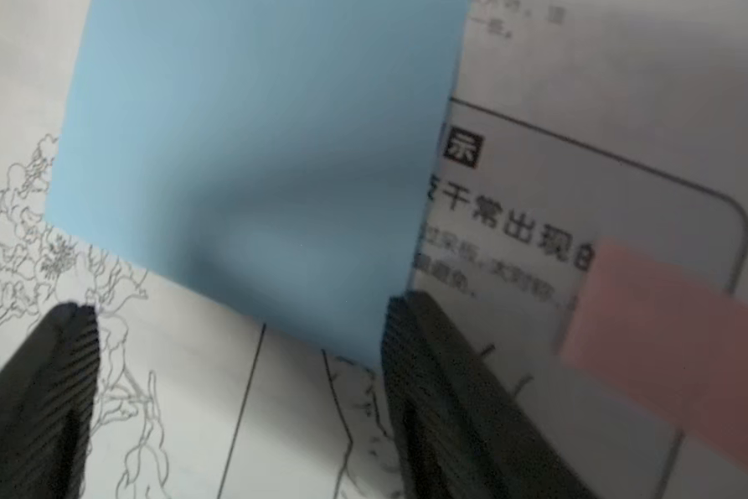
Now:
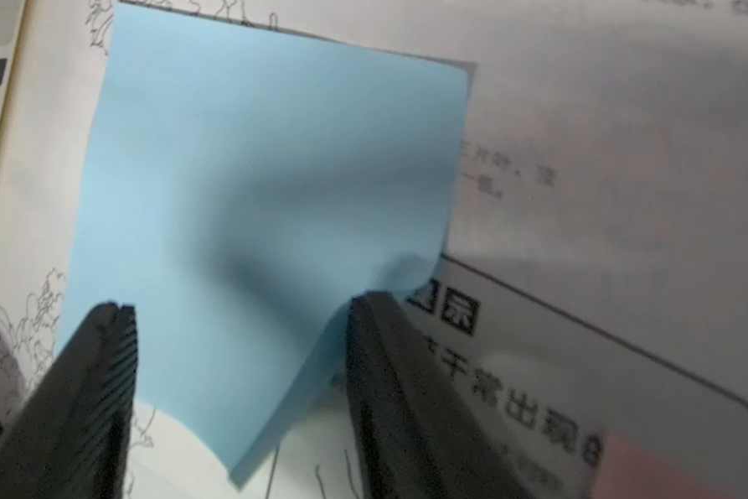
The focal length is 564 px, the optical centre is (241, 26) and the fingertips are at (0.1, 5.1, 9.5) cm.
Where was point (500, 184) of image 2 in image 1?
[510, 25]
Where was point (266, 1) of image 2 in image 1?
out of view
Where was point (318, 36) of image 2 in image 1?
out of view
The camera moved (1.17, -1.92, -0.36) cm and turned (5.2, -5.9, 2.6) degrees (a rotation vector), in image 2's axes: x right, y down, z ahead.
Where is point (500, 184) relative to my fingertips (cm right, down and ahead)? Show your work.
In image 1: (510, 25)
Lens distortion: small, but non-square pixels can throw off triangulation
Depth by eye ≈ 9.1 cm
Right of the camera ≈ 4.2 cm
Down from the camera ≈ 2.4 cm
From the fingertips = (right, down, depth) − fingertips = (4.2, 2.4, 9.1) − (0.1, 5.1, 9.5) = (4.1, -2.7, -0.4) cm
If I closed now, would that point be between the fingertips? no
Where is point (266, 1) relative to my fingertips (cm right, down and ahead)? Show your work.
In image 1: out of view, so can't triangulate
Depth by eye ≈ 11.6 cm
Right of the camera = (x − centre x) × depth / focal length = (266 − 241) × 11.6 / 564 = 0.5 cm
Down from the camera = (y − centre y) × depth / focal length = (1 − 26) × 11.6 / 564 = -0.5 cm
From the fingertips = (right, down, depth) − fingertips = (0.5, -0.5, 11.6) − (0.1, 5.1, 9.5) = (0.4, -5.6, 2.1) cm
If I closed now, would that point be between the fingertips? no
